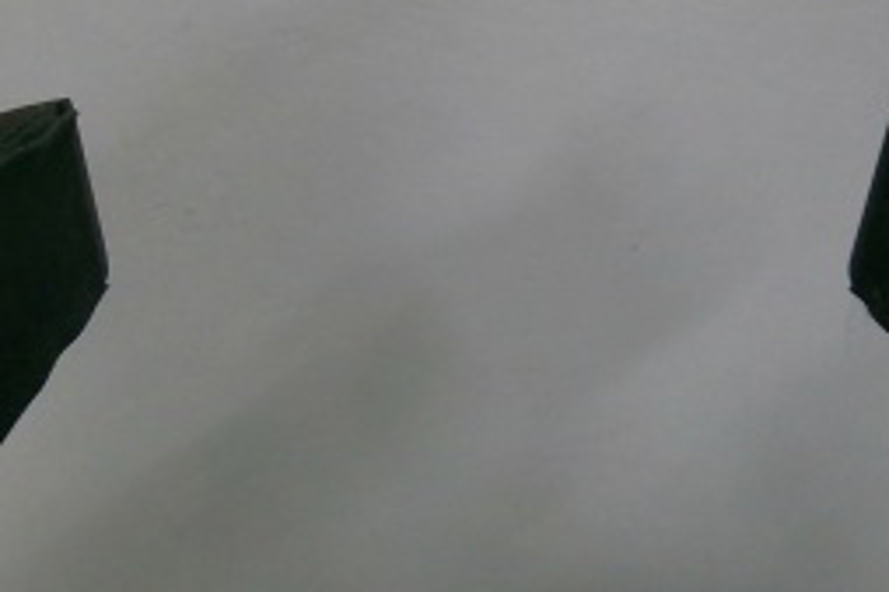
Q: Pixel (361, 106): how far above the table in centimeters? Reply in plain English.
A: Its height is 0.0 cm.
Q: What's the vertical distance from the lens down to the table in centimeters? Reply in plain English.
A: The camera is at 15.0 cm.
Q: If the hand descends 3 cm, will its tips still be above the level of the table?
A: Yes
